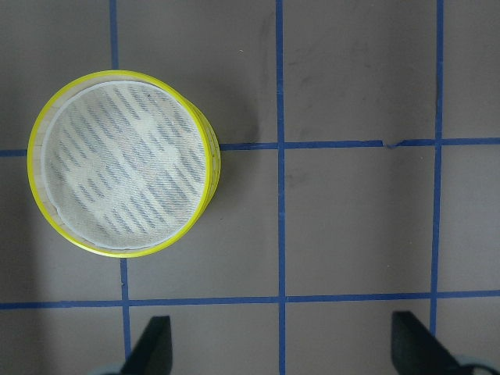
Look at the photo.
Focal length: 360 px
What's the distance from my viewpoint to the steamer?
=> 46.5cm
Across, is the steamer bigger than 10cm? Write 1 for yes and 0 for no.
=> 1
